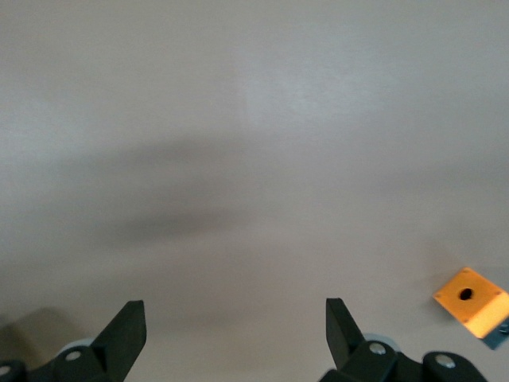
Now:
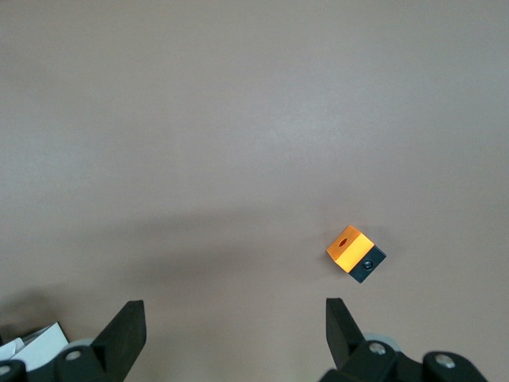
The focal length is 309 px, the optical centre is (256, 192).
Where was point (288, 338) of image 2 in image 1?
out of view
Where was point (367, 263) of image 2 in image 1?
[504, 327]
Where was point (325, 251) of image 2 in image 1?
[432, 297]
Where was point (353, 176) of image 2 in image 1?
[481, 207]
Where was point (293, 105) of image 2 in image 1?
[417, 112]
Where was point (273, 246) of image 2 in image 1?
[370, 292]
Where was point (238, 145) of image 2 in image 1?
[336, 165]
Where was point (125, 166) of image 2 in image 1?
[178, 192]
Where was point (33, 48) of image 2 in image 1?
[33, 12]
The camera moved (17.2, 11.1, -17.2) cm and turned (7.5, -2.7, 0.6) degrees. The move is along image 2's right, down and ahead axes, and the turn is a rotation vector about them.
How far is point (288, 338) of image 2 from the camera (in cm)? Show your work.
Same point in image 1: out of view, so can't triangulate
Estimated depth: about 65.6 cm
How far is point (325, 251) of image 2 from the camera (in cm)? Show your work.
Same point in image 1: (432, 297)
Lens distortion: small
Without the rotation = (432, 297) rotated by (-7.5, 2.7, -0.6) degrees = (464, 346)
Parallax in x = 464 - 325 = 139 px
Pixels from centre = 464 - 256 = 208 px
Depth = (focal length * move right - pixels from centre * move ahead) / parallax = (309 * 17.2 - 208 * (-17.2)) / 139 = (5314.8 - (-3577.6)) / 139 = 8892.4 / 139 = 64.0 cm
